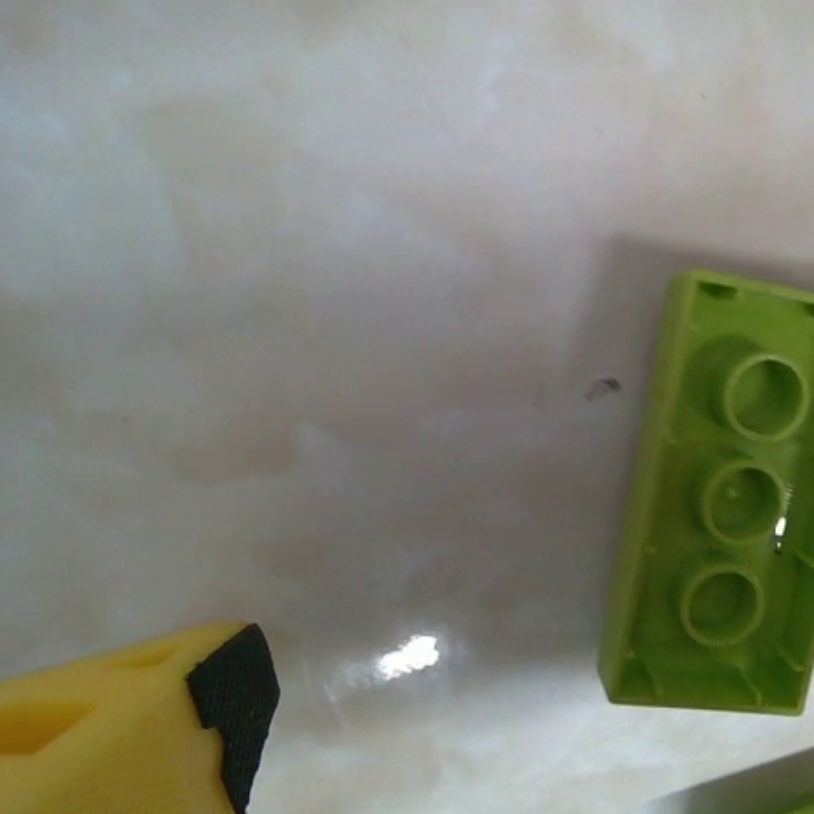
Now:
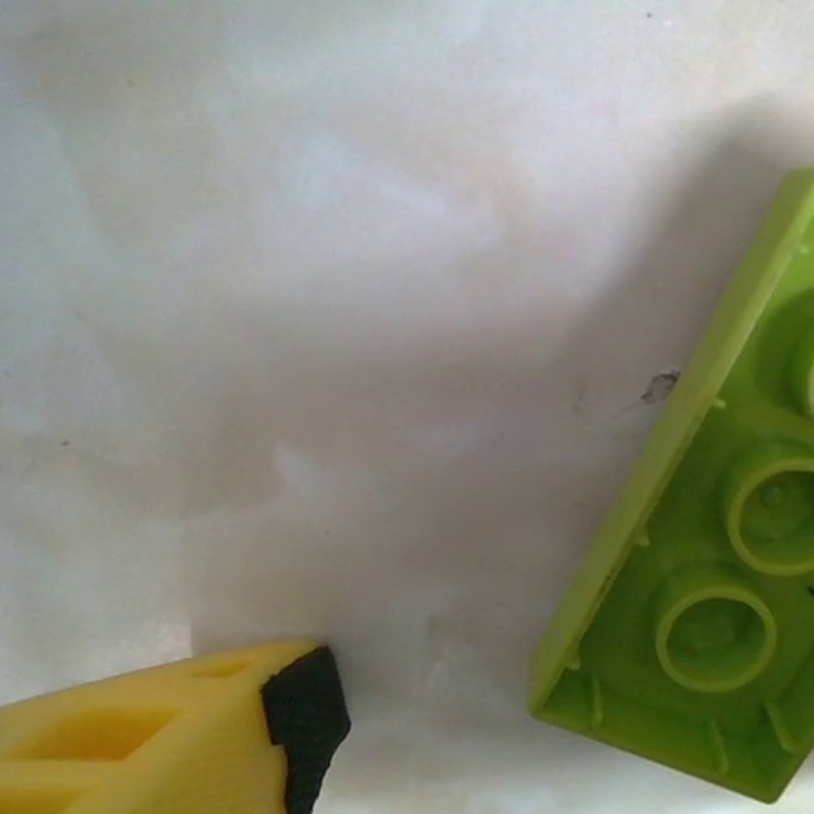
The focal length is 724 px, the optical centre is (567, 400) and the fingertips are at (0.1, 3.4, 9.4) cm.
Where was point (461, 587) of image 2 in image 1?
[439, 548]
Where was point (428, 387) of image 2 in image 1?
[427, 384]
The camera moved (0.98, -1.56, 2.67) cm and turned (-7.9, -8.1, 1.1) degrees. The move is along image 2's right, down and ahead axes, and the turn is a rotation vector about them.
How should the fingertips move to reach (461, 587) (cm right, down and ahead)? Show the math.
Same point in image 1: (439, 548)
Lens distortion: small
With the camera's turn undone = (439, 548) rotated by (7.9, 8.1, -1.1) degrees = (546, 446)
Disparity in y = 446 − 587 = -141 px
Pixels from centre = 446 − 400 = 46 px
Depth = (focal length × move down − pixels from centre × move ahead) / disparity = (724 × (-1.56) − 46 × 2.67) / (-141) = (-1129.44 − 122.82) / (-141) = -1252.26 / (-141) = 8.9 cm
Right of the camera = (x − centre x) × depth / focal length = (461 − 567) × 8.9 / 724 = -1.3 cm
Down from the camera = (y − centre y) × depth / focal length = (587 − 400) × 8.9 / 724 = 2.3 cm
From the fingertips = (right, down, depth) − fingertips = (-1.3, 2.3, 8.9) − (0.1, 3.4, 9.4) = (-1.4, -1.1, -0.5) cm
If I closed now, would that point be between the fingertips? maybe
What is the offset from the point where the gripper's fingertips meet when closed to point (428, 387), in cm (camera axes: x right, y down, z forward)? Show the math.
Same point in image 1: (427, 384)
Lens distortion: small
With the camera's turn undone = (427, 384) rotated by (7.9, 8.1, -1.1) degrees = (529, 286)
Disparity in x = 529 − 428 = 101 px
Pixels from centre = 529 − 567 = -38 px
Depth = (focal length × move right − pixels from centre × move ahead) / disparity = (724 × 0.98 − (-38) × 2.67) / 101 = (709.52 − (-101.46)) / 101 = 810.98 / 101 = 8.0 cm
Right of the camera = (x − centre x) × depth / focal length = (428 − 567) × 8.0 / 724 = -1.5 cm
Down from the camera = (y − centre y) × depth / focal length = (387 − 400) × 8.0 / 724 = -0.1 cm
From the fingertips = (right, down, depth) − fingertips = (-1.5, -0.1, 8.0) − (0.1, 3.4, 9.4) = (-1.6, -3.5, -1.4) cm
If I closed now, would that point be between the fingertips? no
